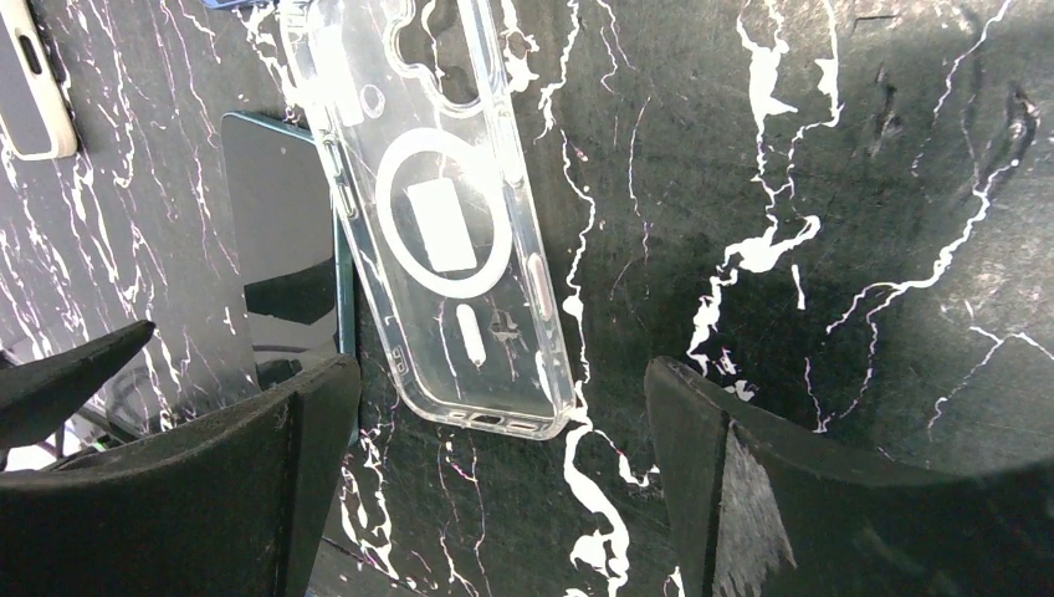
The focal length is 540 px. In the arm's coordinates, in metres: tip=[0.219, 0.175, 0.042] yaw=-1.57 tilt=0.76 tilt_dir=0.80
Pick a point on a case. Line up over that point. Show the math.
Case: pixel (423, 156)
Where the gripper would land: (555, 330)
Error right in the picture ≈ -0.051 m
Error up in the picture ≈ 0.052 m
Picture right, in the arm's axes = (cos(yaw), sin(yaw)) = (cos(-1.57), sin(-1.57)) = (0.001, -1.000)
Picture up, in the arm's axes = (-sin(yaw), cos(yaw)) = (1.000, 0.001)
Move = error right × picture right + error up × picture up = -0.051 × (0.001, -1.000) + 0.052 × (1.000, 0.001) = (0.052, 0.051) m
New position = tip + move = (0.219, 0.175) + (0.052, 0.051) = (0.271, 0.226) m
Distance to move = √(0.052² + 0.051²) = 0.073 m
Lined up to begin with (within 0.02 m)? 0.073 ≥ 0.02, so no
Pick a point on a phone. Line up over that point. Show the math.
Phone: pixel (34, 117)
Where the gripper would land: (555, 330)
Error right in the picture ≈ -0.337 m
Error up in the picture ≈ 0.059 m
Picture right, in the arm's axes = (cos(yaw), sin(yaw)) = (cos(-1.57), sin(-1.57)) = (0.001, -1.000)
Picture up, in the arm's axes = (-sin(yaw), cos(yaw)) = (1.000, 0.001)
Move = error right × picture right + error up × picture up = -0.337 × (0.001, -1.000) + 0.059 × (1.000, 0.001) = (0.059, 0.337) m
New position = tip + move = (0.219, 0.175) + (0.059, 0.337) = (0.278, 0.512) m
Distance to move = √(0.059² + 0.337²) = 0.342 m
Lined up to begin with (within 0.02 m)? 0.342 ≥ 0.02, so no
